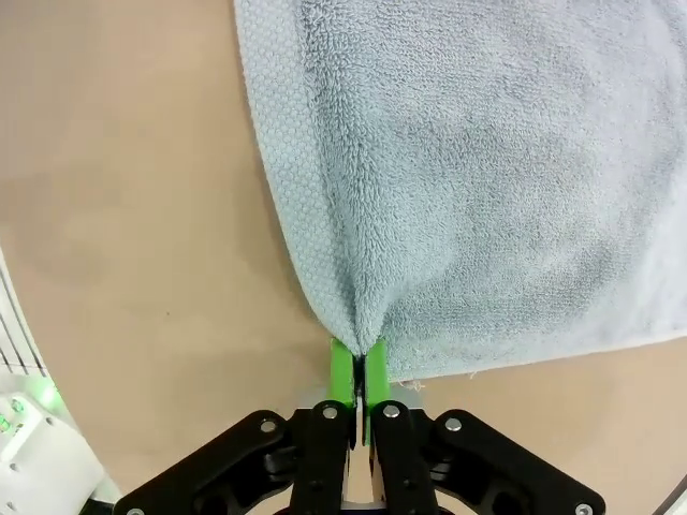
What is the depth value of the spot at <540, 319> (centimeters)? 15.5cm
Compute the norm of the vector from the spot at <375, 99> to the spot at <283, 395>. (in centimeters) 12.6cm
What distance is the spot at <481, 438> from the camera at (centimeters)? 9.2cm
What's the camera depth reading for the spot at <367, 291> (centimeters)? 13.1cm
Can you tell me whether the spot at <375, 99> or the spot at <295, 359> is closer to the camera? the spot at <375, 99>
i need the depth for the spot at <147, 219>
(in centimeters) 12.7cm
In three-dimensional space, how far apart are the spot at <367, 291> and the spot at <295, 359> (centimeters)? 4.8cm
